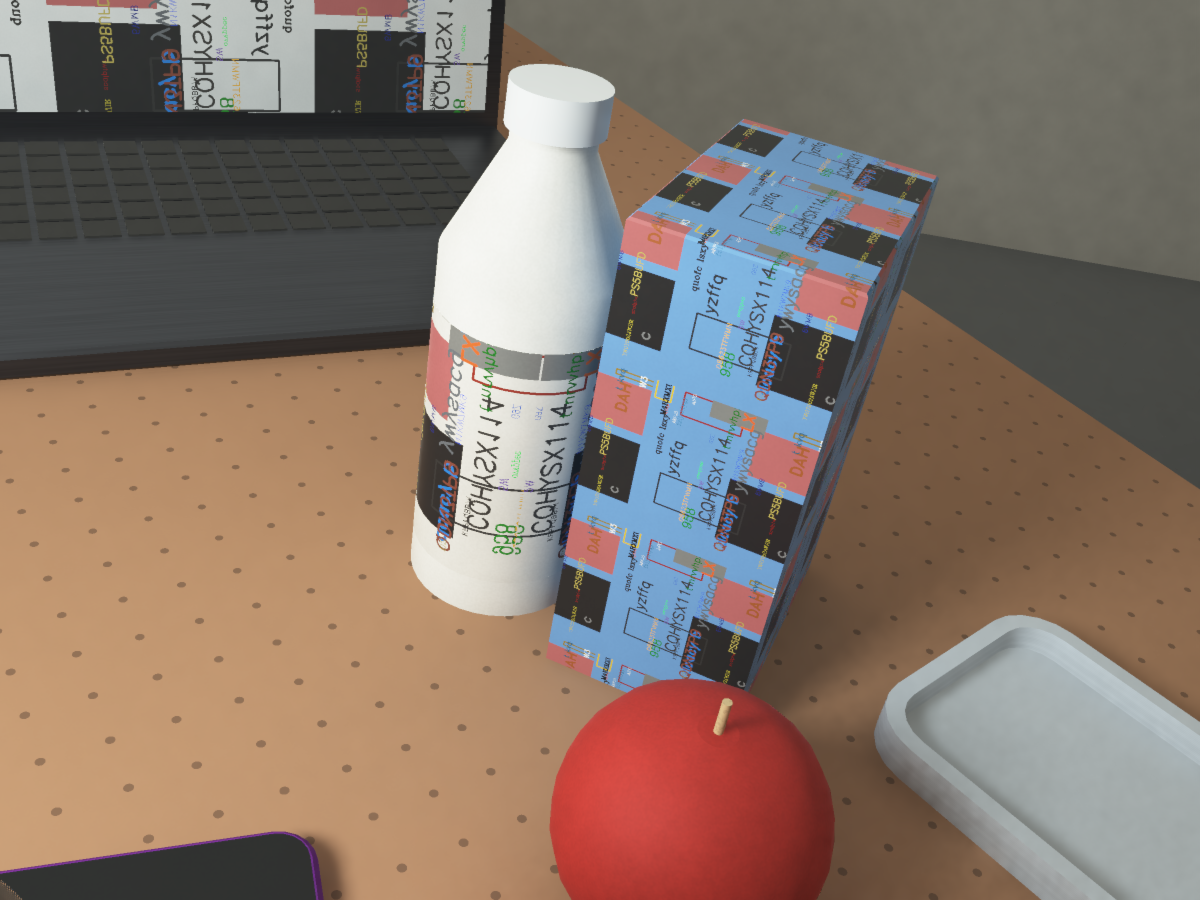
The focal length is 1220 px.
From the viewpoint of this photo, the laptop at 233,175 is 25.0 inches away.
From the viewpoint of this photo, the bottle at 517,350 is 14.0 inches away.
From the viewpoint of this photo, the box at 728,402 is 12.8 inches away.
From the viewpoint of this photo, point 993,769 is 15.3 inches away.
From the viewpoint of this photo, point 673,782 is 11.2 inches away.
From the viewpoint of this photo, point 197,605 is 15.6 inches away.
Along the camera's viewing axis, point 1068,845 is 14.4 inches out.
